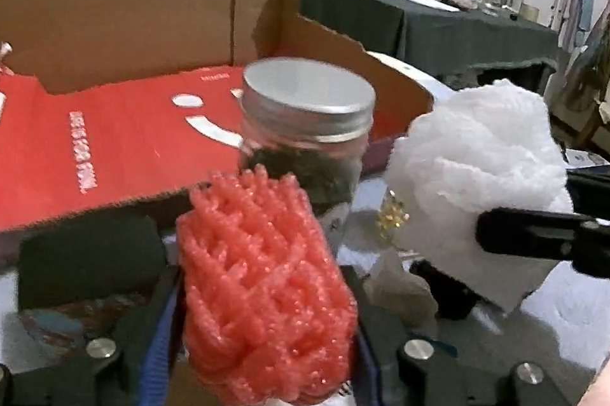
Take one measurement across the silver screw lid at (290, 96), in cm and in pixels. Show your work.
Physical span ≈ 5.2 cm
Edges: (243, 88), (372, 111)
Span in the image = √((372 − 243)² + (111 − 88)²) = 131 px
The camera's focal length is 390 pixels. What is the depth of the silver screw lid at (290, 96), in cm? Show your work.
Depth = focal length × physical span / span in the image = 390 × 5.2 / 131 = 15.5 cm
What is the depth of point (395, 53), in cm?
91.0
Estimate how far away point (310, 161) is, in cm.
15.3
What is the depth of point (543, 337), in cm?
19.3
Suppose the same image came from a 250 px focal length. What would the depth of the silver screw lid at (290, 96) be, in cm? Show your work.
Depth = focal length × physical span / span in the image = 250 × 5.2 / 131 = 9.9 cm
